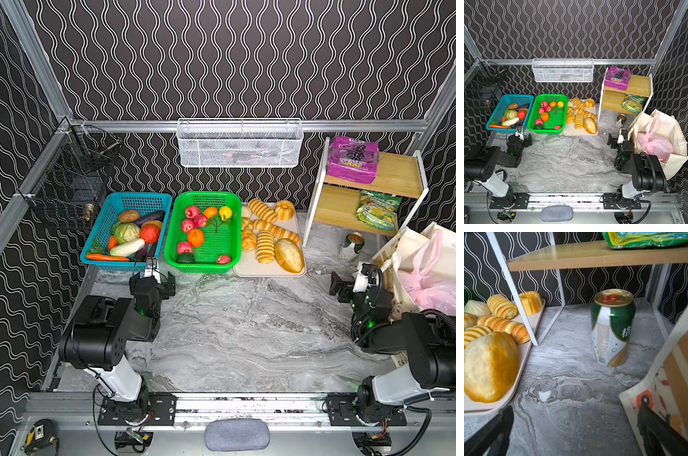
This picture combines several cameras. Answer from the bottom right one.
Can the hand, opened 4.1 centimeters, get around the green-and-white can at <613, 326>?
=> no
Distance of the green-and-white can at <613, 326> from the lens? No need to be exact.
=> 7 inches
